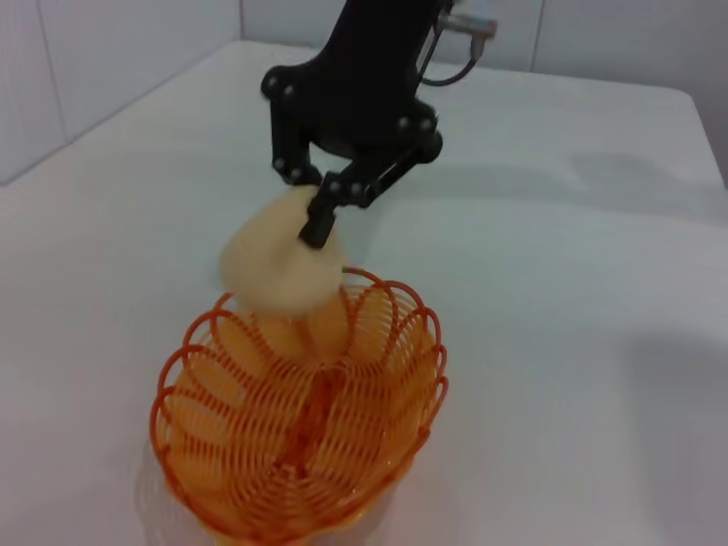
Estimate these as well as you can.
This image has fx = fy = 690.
### Distance from camera to pixel (493,341): does it exceed 1 m?
no

### How far into the scene is pixel (239,88), counting from the camera (m)? Number only.
0.779

### Find which of pixel (151,159) and pixel (590,101) lies farther from the camera.
pixel (590,101)

### Estimate the distance between the camera and pixel (554,127). Answer in m. Number only.
0.727

